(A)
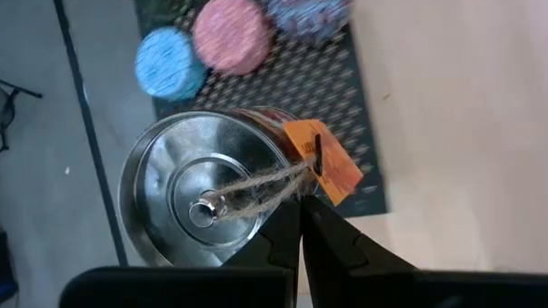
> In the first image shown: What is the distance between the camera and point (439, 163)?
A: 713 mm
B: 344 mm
B
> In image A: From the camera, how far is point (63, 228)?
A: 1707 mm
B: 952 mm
A
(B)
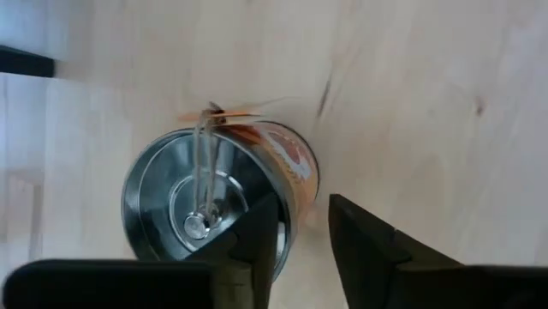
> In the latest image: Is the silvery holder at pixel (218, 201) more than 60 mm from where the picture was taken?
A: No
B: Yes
B
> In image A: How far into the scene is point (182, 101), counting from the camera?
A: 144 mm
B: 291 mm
B
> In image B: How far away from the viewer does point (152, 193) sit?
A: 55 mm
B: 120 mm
B
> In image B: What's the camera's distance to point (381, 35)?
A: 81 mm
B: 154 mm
B
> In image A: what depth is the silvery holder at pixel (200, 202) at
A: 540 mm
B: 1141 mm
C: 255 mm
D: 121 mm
D
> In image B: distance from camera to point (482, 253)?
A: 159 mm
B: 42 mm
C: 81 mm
A
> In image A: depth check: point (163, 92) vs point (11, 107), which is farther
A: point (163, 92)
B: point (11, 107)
B
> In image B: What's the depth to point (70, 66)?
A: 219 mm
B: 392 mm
A
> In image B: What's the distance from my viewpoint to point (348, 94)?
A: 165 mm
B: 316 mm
A
